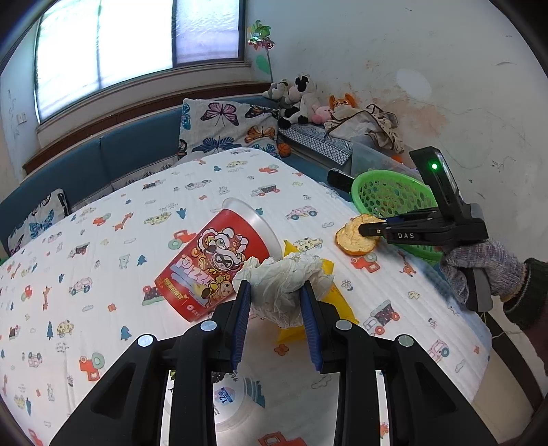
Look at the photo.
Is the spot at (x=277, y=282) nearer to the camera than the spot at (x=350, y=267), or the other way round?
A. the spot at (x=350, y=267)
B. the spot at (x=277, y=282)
B
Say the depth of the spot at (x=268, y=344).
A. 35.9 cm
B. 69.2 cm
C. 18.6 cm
C
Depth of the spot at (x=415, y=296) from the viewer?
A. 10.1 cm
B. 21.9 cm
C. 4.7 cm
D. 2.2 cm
B
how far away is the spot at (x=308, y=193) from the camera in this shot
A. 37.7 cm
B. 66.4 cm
A
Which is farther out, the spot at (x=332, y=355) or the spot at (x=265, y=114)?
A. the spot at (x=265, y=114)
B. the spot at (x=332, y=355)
A
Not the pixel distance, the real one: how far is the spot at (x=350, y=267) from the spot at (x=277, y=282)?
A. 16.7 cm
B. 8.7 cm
A
